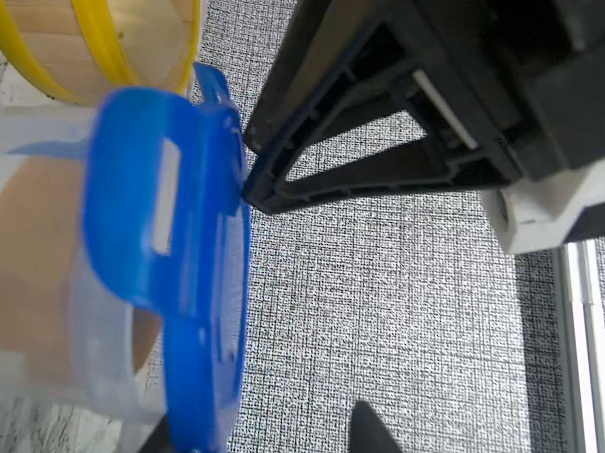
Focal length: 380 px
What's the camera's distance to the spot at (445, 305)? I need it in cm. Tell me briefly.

The z-distance from the camera to the spot at (445, 305) is 49.5 cm.

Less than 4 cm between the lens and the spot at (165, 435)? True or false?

False.

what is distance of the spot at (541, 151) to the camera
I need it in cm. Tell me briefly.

The estimated depth of the spot at (541, 151) from the camera is 9.1 cm.

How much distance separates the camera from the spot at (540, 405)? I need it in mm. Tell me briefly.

The camera sees the spot at (540, 405) at a depth of 468 mm.

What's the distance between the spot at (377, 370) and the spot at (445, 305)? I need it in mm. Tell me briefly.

Taking depth into account, the spot at (377, 370) and the spot at (445, 305) are 116 mm apart.

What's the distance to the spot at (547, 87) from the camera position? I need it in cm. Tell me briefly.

The distance between the lens and the spot at (547, 87) is 7.1 cm.

